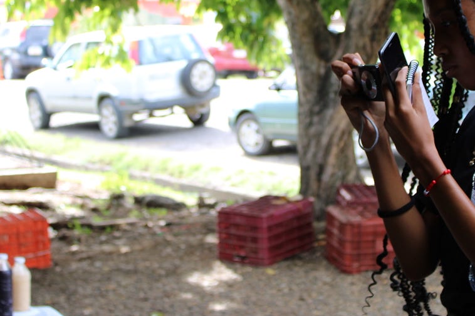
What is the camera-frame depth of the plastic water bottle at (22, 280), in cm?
378.3
